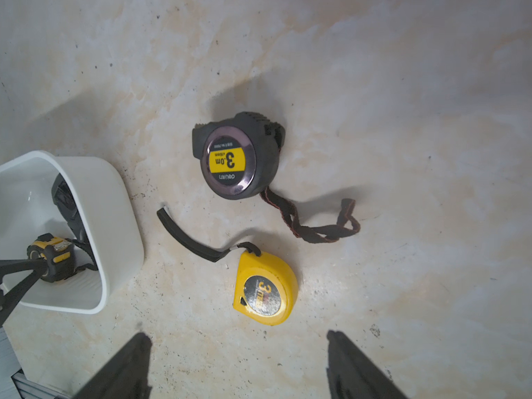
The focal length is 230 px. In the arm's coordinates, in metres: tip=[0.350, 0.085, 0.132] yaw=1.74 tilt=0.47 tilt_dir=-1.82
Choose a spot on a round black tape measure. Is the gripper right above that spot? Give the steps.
Round black tape measure: pixel (236, 145)
Going straight down, the gripper lands at: (297, 237)
Error right in the image: about -0.043 m
Error up in the image: about 0.066 m
Image right, in the arm's axes = (cos(yaw), sin(yaw)) = (cos(1.74), sin(1.74)) = (-0.168, 0.986)
Image up, in the arm's axes = (-sin(yaw), cos(yaw)) = (-0.986, -0.168)
Move = error right * image right + error up * image up = -0.043 * (-0.168, 0.986) + 0.066 * (-0.986, -0.168) = (-0.058, -0.053) m
New position = tip + move = (0.350, 0.085) + (-0.058, -0.053) = (0.292, 0.032) m
Distance to move = sqrt((-0.058)^2 + (-0.053)^2) = 0.079 m
Lined up (within 0.02 m)? 0.079 >= 0.02, so no
